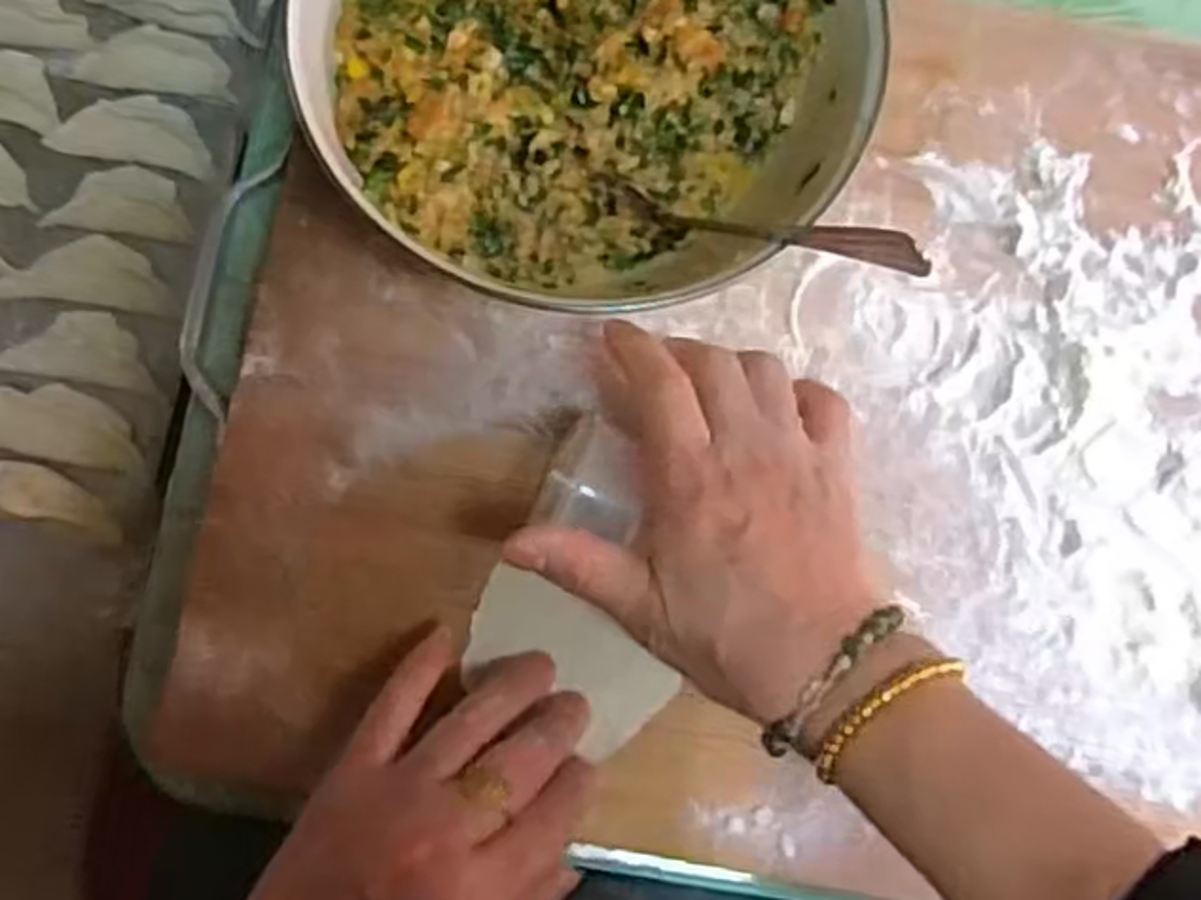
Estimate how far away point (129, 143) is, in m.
0.479
